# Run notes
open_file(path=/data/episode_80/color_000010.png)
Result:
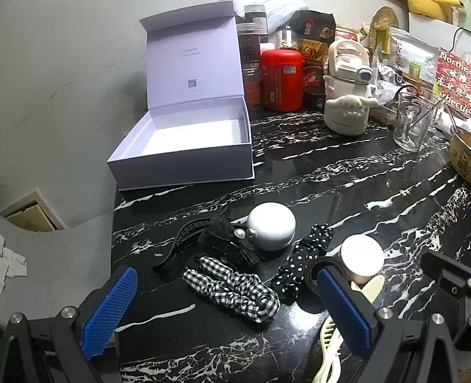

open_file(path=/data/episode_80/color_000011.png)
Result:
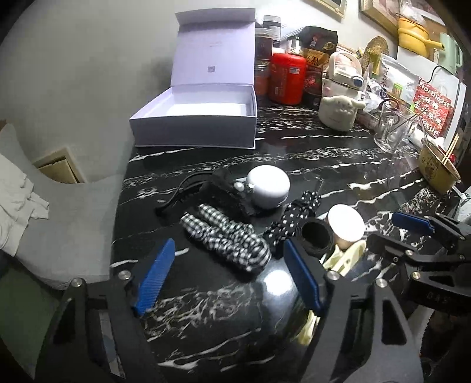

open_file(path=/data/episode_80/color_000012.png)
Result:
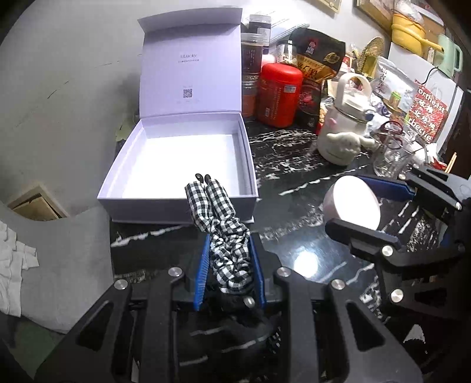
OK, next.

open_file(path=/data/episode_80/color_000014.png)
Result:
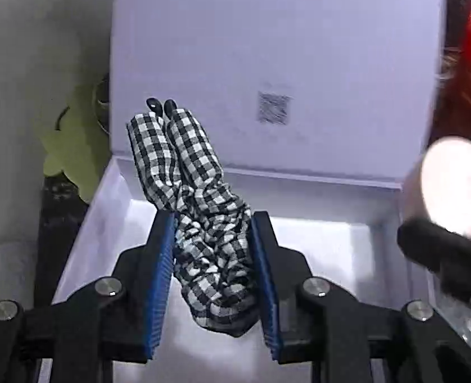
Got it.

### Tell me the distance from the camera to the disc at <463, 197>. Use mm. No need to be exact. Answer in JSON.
{"estimate_mm": 105}

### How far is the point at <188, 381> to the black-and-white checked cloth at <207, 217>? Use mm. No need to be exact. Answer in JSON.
{"estimate_mm": 147}

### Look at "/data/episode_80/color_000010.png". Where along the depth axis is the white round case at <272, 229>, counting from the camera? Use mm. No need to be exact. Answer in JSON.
{"estimate_mm": 204}

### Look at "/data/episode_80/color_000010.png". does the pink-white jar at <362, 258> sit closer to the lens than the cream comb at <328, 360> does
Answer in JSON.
{"estimate": false}

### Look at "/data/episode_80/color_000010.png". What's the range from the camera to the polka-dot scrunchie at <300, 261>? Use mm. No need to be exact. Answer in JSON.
{"estimate_mm": 184}

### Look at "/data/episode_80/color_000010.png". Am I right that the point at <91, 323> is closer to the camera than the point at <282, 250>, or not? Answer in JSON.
{"estimate": true}

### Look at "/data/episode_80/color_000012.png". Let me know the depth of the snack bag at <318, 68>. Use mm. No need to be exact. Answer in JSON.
{"estimate_mm": 324}

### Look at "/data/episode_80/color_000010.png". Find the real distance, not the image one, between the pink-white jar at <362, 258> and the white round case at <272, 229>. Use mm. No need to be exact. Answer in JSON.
{"estimate_mm": 97}

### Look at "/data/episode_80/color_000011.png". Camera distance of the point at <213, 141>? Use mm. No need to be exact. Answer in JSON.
{"estimate_mm": 292}

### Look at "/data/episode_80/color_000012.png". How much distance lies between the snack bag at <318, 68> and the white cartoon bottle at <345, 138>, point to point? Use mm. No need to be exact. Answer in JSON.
{"estimate_mm": 205}

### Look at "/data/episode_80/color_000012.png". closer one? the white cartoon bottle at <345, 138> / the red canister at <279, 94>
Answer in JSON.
{"estimate": "white cartoon bottle"}

